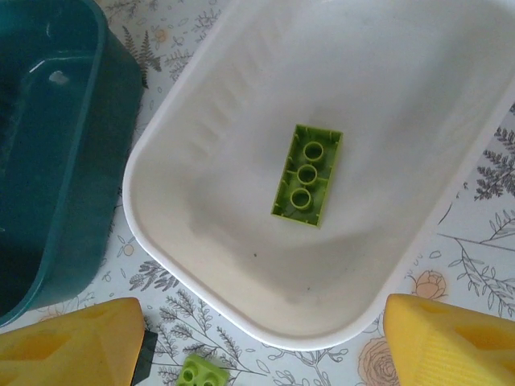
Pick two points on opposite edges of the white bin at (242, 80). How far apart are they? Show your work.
True size ~ 16.2 cm
Edge pixels: (197, 51), (443, 208)
Size in pixels = sqrt((443 - 197)**2 + (208 - 51)**2) = 292 px
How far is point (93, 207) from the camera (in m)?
0.23
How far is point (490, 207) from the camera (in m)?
0.20
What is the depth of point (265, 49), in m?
0.24
